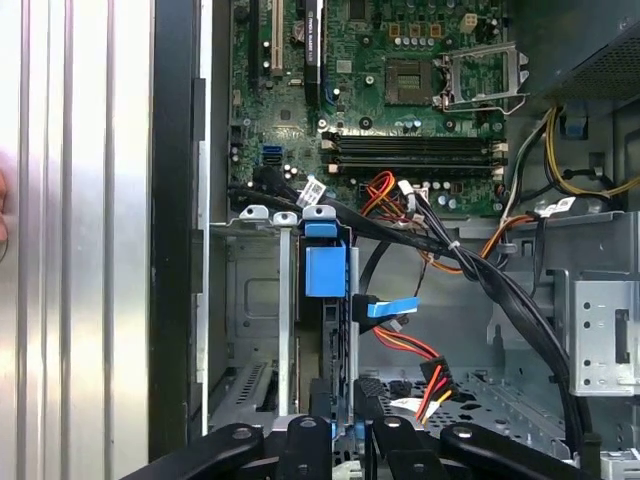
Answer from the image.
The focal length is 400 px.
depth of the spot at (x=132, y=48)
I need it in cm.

36.9 cm.

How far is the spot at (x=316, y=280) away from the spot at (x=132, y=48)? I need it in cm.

31.1 cm.

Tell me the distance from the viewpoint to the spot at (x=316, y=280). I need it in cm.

20.9 cm.

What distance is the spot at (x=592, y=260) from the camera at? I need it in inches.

9.6 in.

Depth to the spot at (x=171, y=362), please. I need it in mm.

190 mm.

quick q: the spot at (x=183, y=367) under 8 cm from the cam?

Nope.

